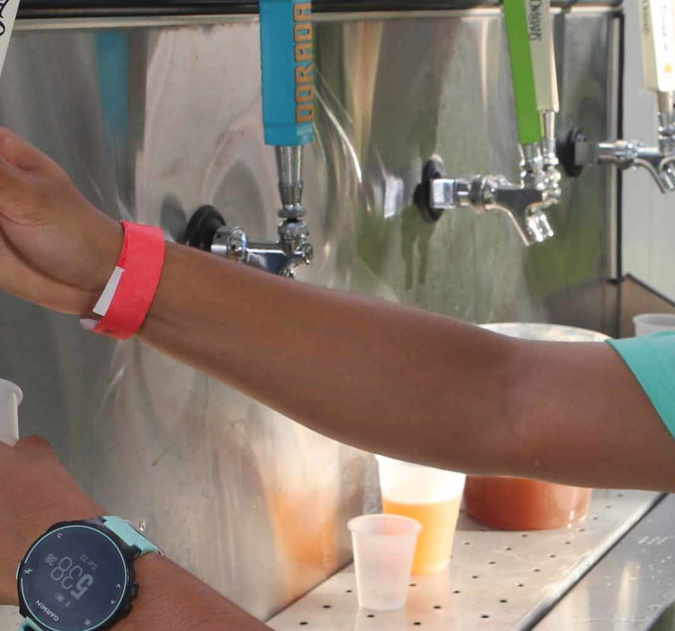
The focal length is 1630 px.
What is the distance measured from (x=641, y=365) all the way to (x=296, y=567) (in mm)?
499

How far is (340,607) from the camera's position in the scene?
166cm

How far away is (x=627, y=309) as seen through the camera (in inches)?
98.4

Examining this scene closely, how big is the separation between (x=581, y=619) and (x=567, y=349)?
338 mm

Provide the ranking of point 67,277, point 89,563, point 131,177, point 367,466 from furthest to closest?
point 367,466 → point 131,177 → point 67,277 → point 89,563

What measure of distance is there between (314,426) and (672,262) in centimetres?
161

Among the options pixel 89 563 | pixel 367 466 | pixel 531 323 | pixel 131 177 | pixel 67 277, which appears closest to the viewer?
pixel 89 563

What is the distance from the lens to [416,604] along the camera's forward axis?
1.67 m

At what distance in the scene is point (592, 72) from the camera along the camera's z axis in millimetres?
2387

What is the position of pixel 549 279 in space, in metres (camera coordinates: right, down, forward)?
(0.30, -0.05, 2.28)

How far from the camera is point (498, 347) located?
1406 millimetres

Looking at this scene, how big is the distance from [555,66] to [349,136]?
532 mm

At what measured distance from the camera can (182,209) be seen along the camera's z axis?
1.49 m

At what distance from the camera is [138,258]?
120 cm

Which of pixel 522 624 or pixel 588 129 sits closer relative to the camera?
pixel 522 624

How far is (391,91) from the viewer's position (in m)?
1.83

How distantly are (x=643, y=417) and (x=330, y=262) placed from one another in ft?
1.58

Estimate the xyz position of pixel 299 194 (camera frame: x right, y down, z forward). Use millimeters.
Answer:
(-33, -108, 1485)

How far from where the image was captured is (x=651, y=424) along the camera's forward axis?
4.43 feet

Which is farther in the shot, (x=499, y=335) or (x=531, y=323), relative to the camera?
(x=531, y=323)

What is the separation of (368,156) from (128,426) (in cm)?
50

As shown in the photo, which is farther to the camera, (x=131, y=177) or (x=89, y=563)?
(x=131, y=177)

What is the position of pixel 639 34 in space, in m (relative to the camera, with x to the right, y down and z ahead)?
(0.48, -0.44, 2.55)
